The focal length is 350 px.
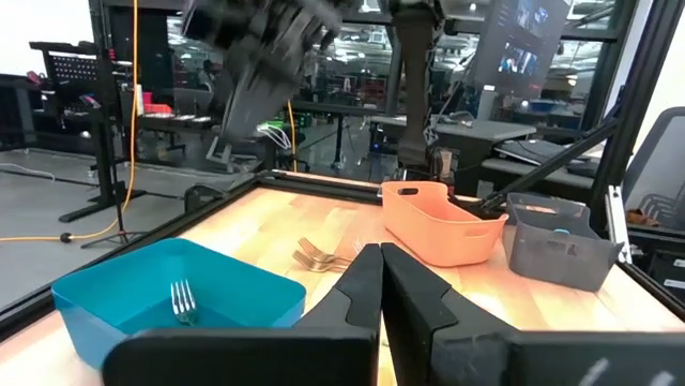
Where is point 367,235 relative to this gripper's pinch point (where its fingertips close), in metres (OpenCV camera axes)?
(0.028, 0.049, 0.500)

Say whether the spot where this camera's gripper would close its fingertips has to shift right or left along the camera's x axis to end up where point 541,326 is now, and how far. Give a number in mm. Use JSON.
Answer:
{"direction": "right", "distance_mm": 219}

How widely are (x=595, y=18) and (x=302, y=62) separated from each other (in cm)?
361.0

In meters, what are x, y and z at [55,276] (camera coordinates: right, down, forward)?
(-1.521, 0.416, 1.792)

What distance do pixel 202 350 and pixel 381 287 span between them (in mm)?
45

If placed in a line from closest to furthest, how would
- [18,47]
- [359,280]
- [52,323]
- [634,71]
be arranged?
[359,280] < [52,323] < [634,71] < [18,47]

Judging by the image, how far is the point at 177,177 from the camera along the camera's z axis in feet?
11.614

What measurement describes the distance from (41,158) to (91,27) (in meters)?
1.645

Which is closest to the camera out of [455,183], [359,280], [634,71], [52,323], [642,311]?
[359,280]

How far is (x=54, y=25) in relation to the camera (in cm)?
293.8

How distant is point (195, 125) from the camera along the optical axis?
6.712ft

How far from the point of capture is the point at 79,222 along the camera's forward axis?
2423 mm

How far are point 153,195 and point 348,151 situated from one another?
195.0 cm

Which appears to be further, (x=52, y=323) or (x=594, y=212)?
(x=594, y=212)

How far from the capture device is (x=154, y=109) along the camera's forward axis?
91.79 inches

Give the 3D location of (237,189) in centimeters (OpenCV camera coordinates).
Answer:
(-23.2, -1.6, 73.9)

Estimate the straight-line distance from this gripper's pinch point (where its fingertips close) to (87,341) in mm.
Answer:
301

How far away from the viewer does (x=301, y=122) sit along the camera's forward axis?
147.65 inches

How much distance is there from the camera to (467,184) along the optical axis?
1098mm

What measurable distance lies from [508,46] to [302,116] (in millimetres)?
2899

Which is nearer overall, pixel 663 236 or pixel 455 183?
pixel 663 236

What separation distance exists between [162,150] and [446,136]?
11.311 feet

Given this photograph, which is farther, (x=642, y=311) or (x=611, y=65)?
(x=611, y=65)

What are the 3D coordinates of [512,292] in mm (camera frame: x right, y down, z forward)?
(228, 131, 471)

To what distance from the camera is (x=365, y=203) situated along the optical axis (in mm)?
772

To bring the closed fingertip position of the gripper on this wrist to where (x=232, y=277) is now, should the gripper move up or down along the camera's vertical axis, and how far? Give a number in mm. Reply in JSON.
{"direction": "down", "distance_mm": 64}

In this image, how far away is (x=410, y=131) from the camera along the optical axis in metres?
0.698
